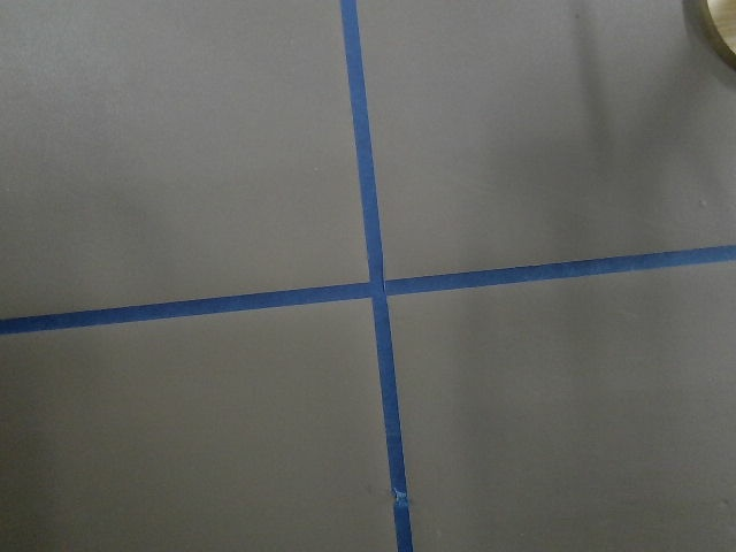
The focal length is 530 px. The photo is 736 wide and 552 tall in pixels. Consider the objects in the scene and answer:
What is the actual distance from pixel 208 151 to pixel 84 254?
0.335ft

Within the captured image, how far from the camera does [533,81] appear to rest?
33.1 centimetres

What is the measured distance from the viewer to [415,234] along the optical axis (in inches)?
13.17

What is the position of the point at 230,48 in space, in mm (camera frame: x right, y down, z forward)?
(-86, -143, 332)

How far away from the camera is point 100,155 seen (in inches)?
13.19

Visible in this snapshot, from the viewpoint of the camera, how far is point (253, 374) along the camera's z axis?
0.338 meters

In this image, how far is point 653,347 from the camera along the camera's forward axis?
0.335 m

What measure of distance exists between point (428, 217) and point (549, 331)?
0.341 feet

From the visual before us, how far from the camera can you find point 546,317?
33.5cm

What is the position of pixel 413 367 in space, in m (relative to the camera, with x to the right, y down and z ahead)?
(0.028, 0.056, 0.337)

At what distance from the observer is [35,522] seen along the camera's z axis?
1.123 feet

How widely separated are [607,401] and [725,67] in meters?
0.220

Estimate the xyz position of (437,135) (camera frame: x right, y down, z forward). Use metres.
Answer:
(0.043, -0.090, 0.333)

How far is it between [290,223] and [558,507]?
247 millimetres

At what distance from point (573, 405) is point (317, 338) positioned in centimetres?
16.6

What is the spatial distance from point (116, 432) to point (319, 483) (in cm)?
13.3

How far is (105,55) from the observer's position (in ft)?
1.093

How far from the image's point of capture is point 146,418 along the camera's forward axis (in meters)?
0.340
